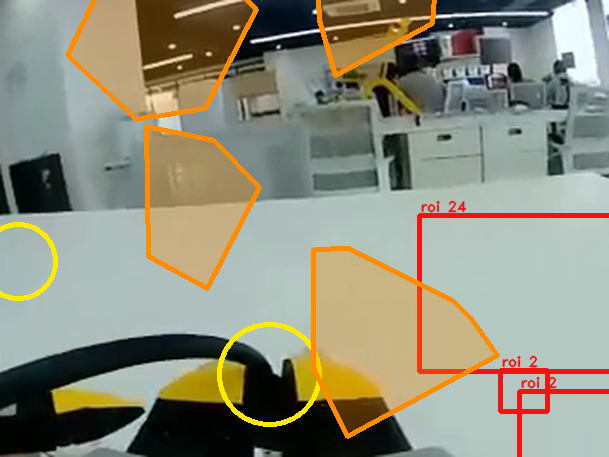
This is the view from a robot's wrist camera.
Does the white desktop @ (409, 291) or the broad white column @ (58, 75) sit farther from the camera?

It would be the broad white column.

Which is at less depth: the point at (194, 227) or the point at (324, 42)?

Looks like the point at (194, 227).

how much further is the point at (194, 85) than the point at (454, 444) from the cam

I'd say 188.3 centimeters.

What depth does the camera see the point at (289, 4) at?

About 455.9 centimeters from the camera.

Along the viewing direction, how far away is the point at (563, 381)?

It's 19.7 centimeters away.

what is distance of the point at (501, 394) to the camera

About 20.7 centimeters from the camera.

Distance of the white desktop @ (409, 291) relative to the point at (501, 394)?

16.1 centimeters

